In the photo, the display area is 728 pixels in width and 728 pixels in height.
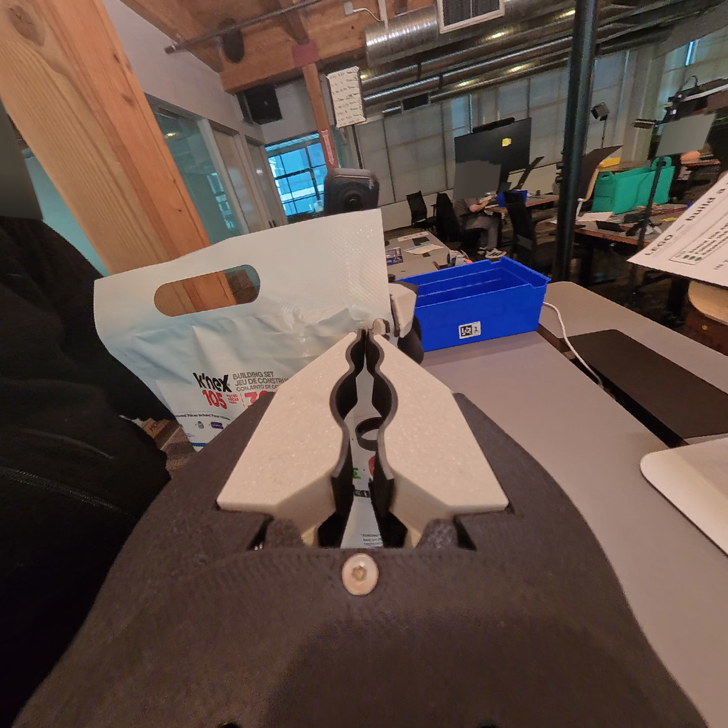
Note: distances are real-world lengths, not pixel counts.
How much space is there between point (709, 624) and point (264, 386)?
344mm

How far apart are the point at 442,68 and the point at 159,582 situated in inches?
269.39

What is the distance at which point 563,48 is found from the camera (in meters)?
4.921

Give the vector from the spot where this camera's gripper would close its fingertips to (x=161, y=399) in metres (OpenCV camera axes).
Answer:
(-0.128, 0.037, 0.039)

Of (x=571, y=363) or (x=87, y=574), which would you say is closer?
(x=87, y=574)

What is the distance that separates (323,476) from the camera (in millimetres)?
69

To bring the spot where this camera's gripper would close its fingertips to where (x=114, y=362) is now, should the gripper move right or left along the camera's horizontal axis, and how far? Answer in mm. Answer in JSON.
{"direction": "left", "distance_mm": 284}

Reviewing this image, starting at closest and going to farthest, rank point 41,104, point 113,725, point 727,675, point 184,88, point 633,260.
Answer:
1. point 113,725
2. point 727,675
3. point 633,260
4. point 41,104
5. point 184,88

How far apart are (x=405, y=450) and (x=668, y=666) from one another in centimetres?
28.9

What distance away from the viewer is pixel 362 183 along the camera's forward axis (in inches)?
9.48

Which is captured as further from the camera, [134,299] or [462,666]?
[134,299]

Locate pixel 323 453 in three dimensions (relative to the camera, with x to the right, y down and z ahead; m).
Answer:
(-0.010, 0.022, 0.075)

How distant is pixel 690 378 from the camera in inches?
16.00

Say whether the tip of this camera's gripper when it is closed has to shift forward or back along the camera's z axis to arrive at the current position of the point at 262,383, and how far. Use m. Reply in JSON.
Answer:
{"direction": "forward", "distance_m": 0.020}

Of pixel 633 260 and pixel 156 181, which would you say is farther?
pixel 156 181

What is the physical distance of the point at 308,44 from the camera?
3952 mm

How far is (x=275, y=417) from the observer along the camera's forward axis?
8.5cm

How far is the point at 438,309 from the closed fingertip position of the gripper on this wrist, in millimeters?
439

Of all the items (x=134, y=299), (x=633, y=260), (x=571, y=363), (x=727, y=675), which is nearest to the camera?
(x=134, y=299)

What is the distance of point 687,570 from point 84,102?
101.7 centimetres

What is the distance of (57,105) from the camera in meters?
0.541

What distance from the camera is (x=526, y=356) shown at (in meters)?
0.530

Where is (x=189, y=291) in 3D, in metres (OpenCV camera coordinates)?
(-0.406, -0.169, 0.710)

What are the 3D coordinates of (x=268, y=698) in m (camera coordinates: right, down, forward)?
(-0.012, 0.042, 0.038)

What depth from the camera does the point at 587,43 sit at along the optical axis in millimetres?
743

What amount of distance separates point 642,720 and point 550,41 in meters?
7.324

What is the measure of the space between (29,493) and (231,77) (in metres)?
5.836
